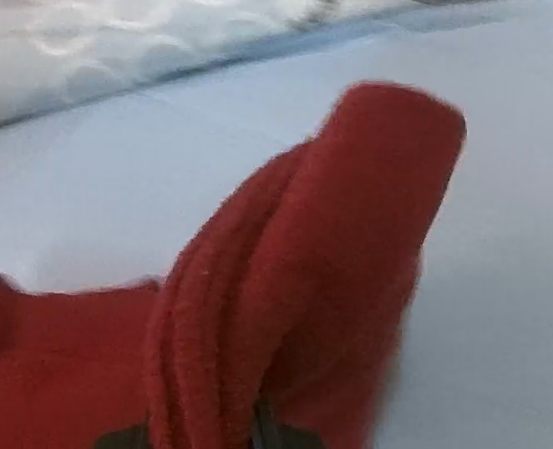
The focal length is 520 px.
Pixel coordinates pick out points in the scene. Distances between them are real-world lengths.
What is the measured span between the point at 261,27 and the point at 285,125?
0.160m

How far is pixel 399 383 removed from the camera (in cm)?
27.4

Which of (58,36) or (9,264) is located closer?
(9,264)

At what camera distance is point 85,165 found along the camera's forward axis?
0.507 metres

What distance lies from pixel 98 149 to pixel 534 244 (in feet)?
1.398

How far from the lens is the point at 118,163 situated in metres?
0.492

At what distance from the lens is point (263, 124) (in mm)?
485

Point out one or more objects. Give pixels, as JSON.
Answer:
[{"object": "red garment", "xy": [284, 271]}]

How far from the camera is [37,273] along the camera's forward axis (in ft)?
1.320

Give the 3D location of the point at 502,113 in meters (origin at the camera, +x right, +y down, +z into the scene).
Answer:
(0.205, -0.101, 0.427)

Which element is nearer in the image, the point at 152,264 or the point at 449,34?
the point at 152,264

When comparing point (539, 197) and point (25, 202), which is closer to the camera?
point (539, 197)

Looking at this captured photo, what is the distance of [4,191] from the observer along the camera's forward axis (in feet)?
1.683

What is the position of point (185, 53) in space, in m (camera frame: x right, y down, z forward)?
(-0.103, -0.203, 0.579)

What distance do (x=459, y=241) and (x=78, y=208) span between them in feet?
1.087

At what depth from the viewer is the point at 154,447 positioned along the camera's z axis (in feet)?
0.287

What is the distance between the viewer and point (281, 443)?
0.089 meters

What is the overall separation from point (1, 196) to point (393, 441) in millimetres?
465
